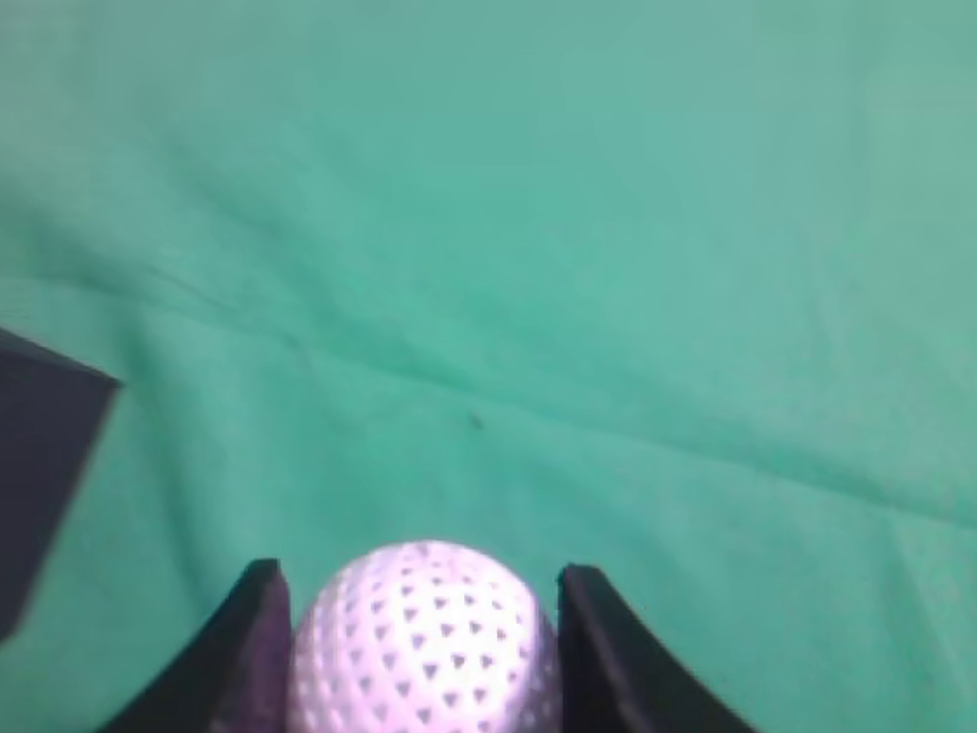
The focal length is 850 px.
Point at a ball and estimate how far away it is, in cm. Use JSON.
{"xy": [414, 685], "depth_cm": 9.9}
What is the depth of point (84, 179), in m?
0.254
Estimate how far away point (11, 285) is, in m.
0.254
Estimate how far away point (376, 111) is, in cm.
25.4
